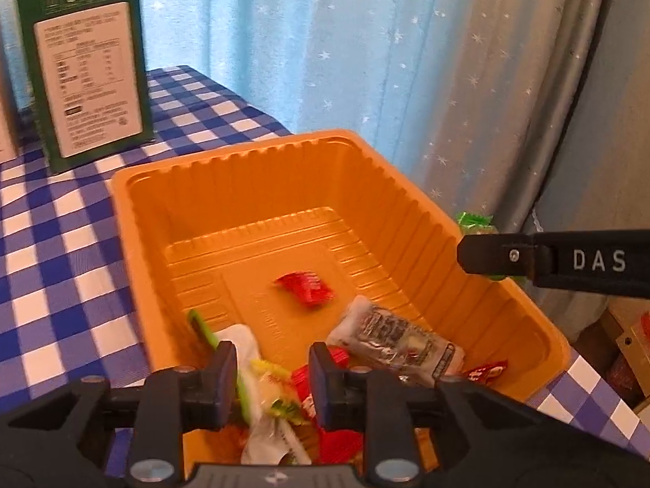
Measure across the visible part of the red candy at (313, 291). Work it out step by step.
True span ~ 3.3 cm
Opposite edges: (290, 273), (326, 302)
Span in pixels = sqrt((326 - 290)**2 + (302 - 273)**2) = 46 px
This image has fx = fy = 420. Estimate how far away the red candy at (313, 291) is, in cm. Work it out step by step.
Depth = focal length * true span / span in pixels = 420 * 3.3 / 46 = 30.1 cm
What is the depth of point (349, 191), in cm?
36.2
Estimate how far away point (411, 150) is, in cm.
107.3
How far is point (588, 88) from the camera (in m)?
0.804
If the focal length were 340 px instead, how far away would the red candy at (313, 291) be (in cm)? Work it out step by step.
Depth = focal length * true span / span in pixels = 340 * 3.3 / 46 = 24.4 cm
